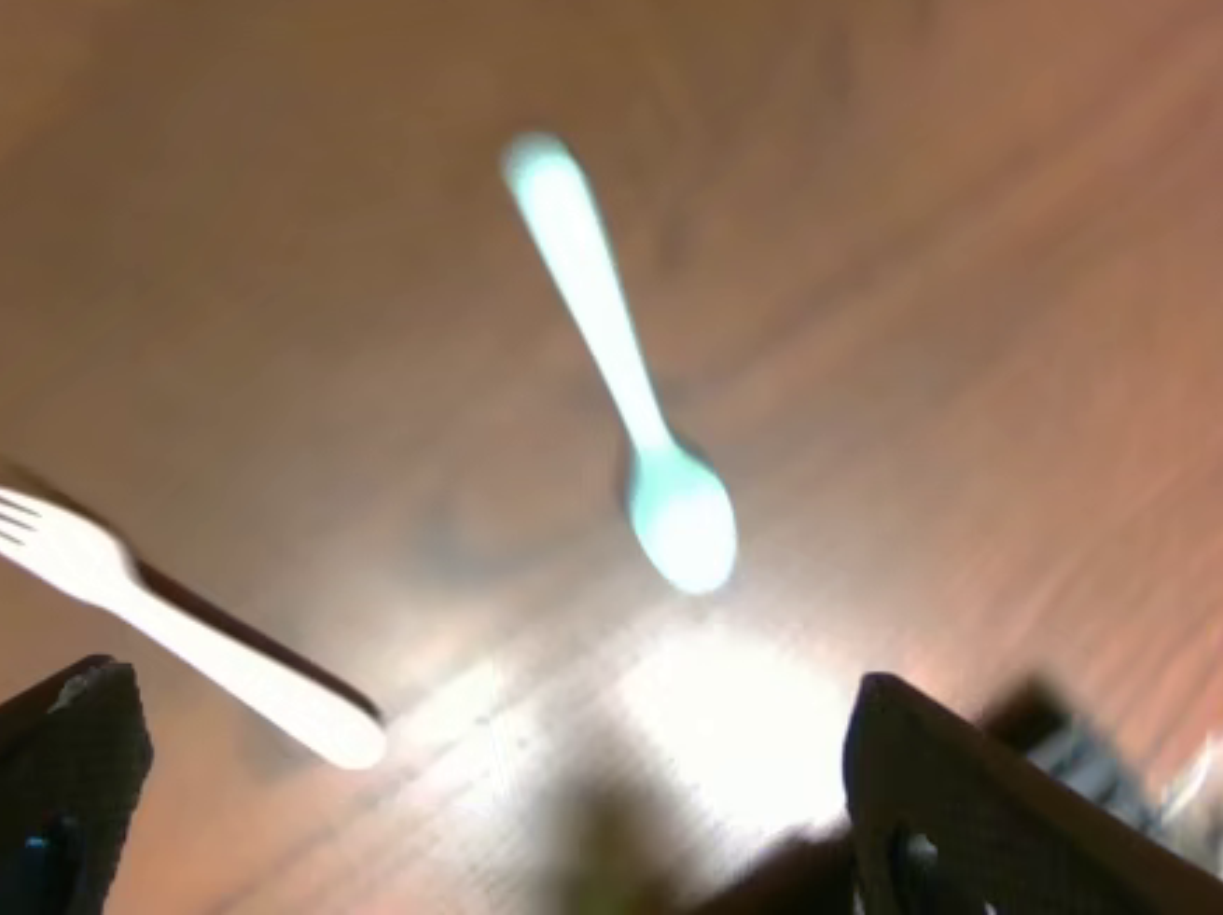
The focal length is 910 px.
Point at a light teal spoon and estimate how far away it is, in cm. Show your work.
Location: (678, 505)
Edges: (542, 135), (709, 589)
Size in the image = sqrt((709 - 542)**2 + (589 - 135)**2) = 484 px
True size ~ 16.4 cm
Distance = focal length * true size / size in the image = 910 * 16.4 / 484 = 30.8 cm
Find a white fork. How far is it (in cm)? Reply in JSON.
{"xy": [20, 524], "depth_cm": 30.9}
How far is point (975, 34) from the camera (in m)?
0.287
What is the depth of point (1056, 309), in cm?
30.3
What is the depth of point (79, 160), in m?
0.289
